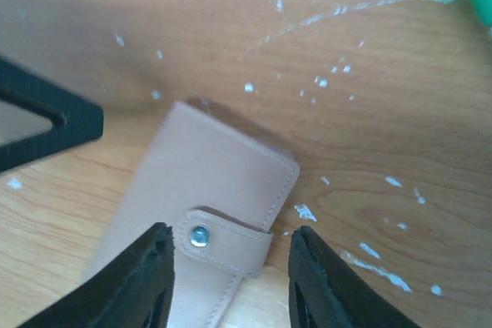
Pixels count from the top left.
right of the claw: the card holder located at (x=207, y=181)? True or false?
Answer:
false
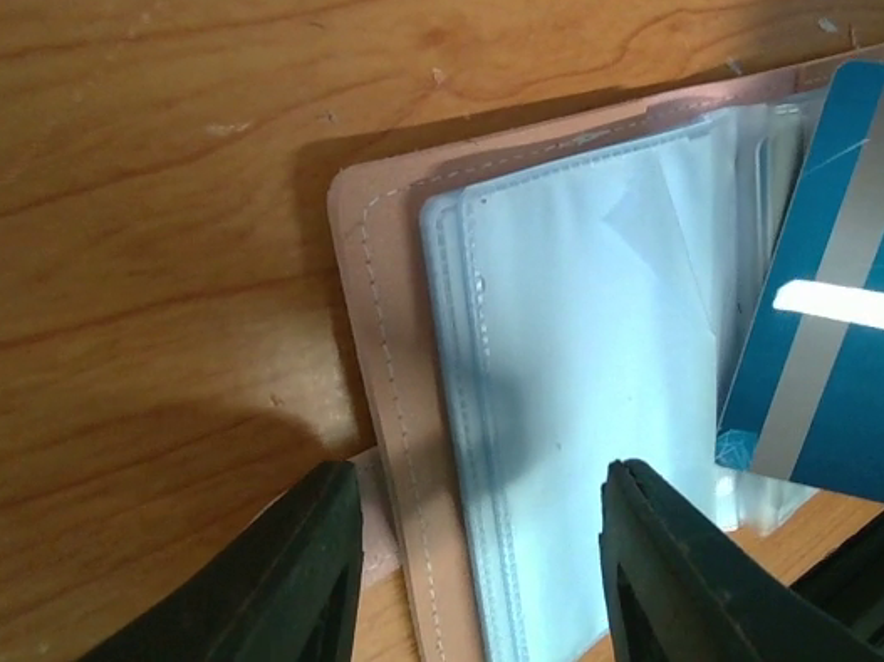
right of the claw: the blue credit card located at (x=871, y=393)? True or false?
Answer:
true
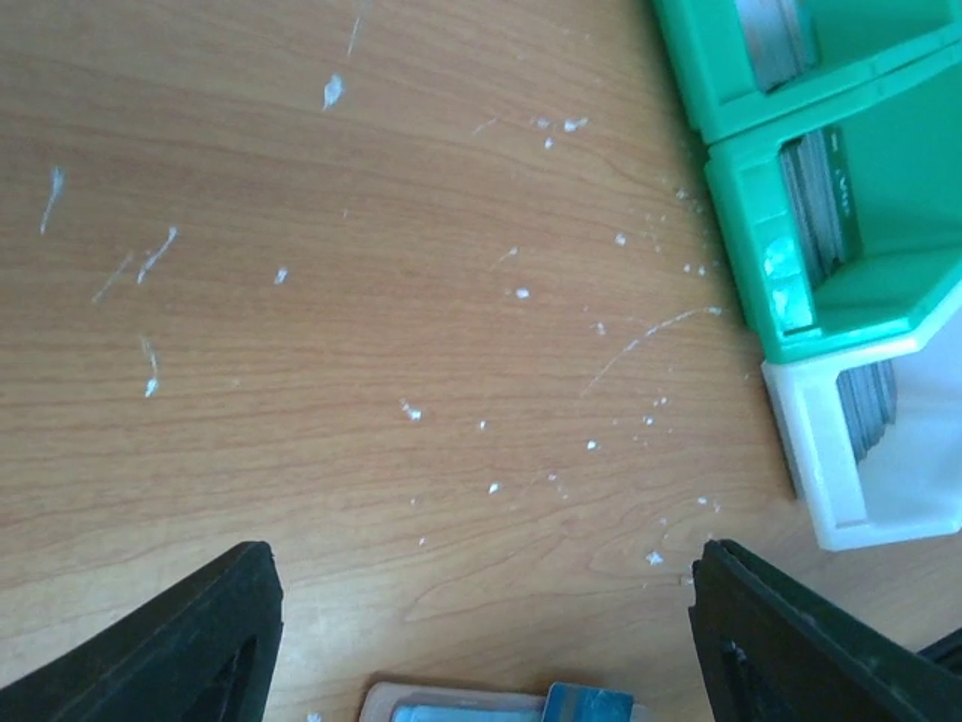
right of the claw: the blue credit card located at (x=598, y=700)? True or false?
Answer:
true
